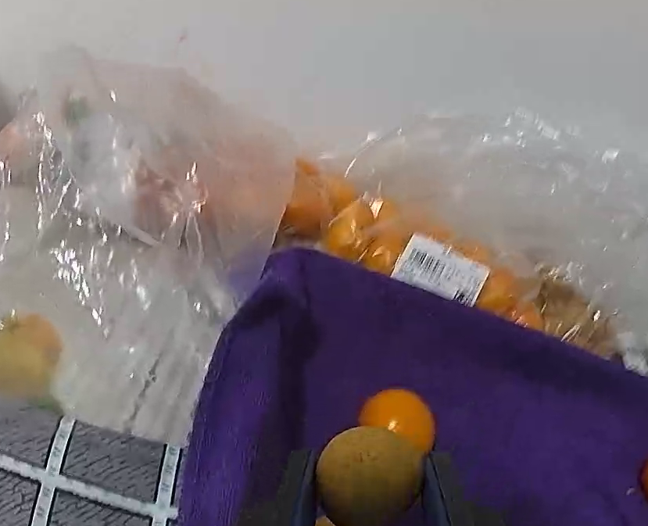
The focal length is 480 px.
How far away does the brown fruit at (370, 479) sit from the point where this was shot? Round it. -> 4 in.
Camera-to-pixel (348, 498) range? Round it. -> 4 in.
depth of pixel (443, 96)
Round it. -> 14 in.
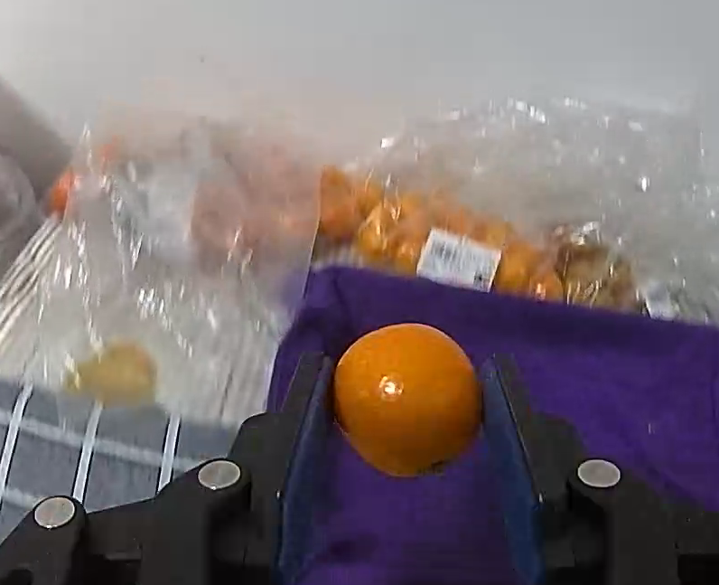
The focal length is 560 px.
How far away does pixel (423, 239) sit from the point where this was shot? Round it. -> 16 in.
Camera-to-pixel (652, 95) range? Round it. -> 17 in.
depth of pixel (33, 60)
Round it. -> 17 in.
